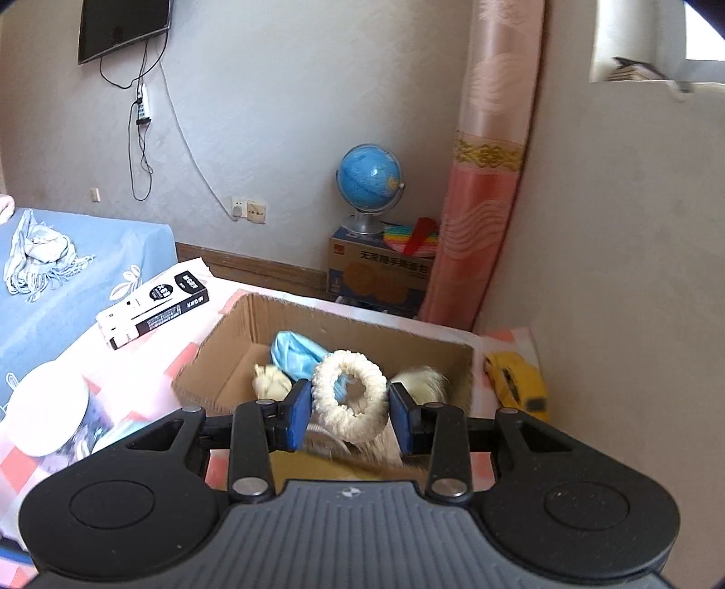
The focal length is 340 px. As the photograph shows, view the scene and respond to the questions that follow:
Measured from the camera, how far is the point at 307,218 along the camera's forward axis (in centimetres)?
126.9

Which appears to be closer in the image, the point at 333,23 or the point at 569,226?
the point at 569,226

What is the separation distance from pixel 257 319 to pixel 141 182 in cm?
152.4

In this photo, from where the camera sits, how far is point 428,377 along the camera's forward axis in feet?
1.03

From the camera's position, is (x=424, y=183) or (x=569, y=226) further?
(x=424, y=183)

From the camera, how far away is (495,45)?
0.47 metres

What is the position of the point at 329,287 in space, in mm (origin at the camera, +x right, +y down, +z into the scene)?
(-82, -77, 1139)

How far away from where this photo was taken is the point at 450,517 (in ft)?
0.15

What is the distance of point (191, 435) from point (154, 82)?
1.63m

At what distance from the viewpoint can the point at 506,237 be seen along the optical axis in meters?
0.71

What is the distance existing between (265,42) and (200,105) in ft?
1.24

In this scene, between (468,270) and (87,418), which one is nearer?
(87,418)

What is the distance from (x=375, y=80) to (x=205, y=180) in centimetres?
81.3

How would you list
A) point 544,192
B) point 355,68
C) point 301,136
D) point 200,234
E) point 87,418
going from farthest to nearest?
point 200,234
point 301,136
point 355,68
point 544,192
point 87,418

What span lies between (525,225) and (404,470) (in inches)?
21.40

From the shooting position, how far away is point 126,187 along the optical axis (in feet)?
4.54

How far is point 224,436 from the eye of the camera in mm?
89

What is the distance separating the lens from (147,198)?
4.590 feet

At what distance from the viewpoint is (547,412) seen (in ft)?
0.95

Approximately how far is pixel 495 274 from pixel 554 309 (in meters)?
0.40

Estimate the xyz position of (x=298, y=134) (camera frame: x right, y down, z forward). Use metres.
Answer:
(-0.197, -0.628, 1.082)

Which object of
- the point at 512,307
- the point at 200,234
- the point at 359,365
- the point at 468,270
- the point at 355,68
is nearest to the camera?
the point at 359,365

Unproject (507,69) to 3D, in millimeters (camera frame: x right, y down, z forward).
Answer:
(308, -482, 493)
